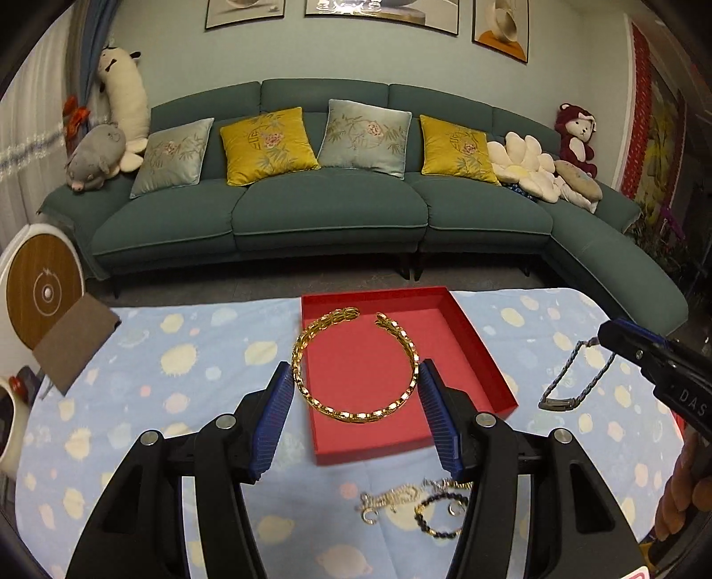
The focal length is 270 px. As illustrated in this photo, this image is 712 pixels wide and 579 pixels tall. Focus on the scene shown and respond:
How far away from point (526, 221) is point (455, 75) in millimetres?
1092

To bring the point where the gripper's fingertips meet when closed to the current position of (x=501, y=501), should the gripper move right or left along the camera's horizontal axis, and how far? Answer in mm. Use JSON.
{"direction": "right", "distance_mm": 31}

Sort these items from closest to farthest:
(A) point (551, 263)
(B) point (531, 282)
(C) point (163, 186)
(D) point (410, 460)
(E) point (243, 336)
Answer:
(D) point (410, 460) → (E) point (243, 336) → (C) point (163, 186) → (A) point (551, 263) → (B) point (531, 282)

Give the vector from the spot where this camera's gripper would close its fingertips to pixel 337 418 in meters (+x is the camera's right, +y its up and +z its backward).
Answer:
(-0.008, -0.017, 0.019)

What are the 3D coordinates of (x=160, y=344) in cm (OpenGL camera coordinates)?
(-32.2, -7.4, -36.3)

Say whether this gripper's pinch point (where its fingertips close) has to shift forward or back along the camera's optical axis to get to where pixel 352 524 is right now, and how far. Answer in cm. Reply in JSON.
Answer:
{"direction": "forward", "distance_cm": 7.9}

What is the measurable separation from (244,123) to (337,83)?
553 mm

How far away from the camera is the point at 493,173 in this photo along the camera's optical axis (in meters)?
1.20

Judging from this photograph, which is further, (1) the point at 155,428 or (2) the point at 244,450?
(1) the point at 155,428

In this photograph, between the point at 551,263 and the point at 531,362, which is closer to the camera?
the point at 531,362

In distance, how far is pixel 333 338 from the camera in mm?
408

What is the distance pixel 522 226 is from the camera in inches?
40.12

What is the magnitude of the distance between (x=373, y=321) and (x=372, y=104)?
1356 millimetres

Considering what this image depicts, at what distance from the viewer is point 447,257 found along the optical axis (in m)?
1.38

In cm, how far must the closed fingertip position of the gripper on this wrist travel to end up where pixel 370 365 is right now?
25.1

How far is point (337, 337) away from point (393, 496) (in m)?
0.24

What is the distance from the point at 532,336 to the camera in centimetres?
42.9

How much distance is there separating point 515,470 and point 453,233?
1.03m

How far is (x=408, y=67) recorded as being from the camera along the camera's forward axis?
3.899ft

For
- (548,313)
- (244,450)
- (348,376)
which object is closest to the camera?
(244,450)

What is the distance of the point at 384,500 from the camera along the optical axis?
0.23 m

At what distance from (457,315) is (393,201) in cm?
66.1

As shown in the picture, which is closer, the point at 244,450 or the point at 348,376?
the point at 244,450

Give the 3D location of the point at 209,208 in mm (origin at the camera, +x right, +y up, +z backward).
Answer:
(-534, 330, -857)

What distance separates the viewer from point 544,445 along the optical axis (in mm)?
61

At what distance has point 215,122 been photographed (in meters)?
1.10

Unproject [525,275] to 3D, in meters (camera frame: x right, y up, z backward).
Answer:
(0.928, 0.135, -1.320)
